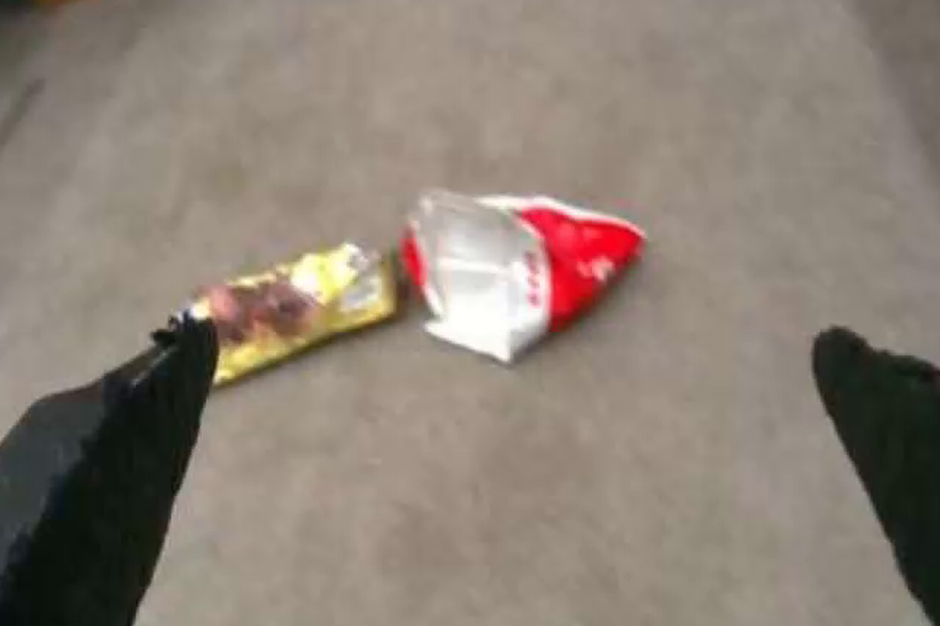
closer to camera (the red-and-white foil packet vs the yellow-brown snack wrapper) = red-and-white foil packet
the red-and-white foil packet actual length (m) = 0.14
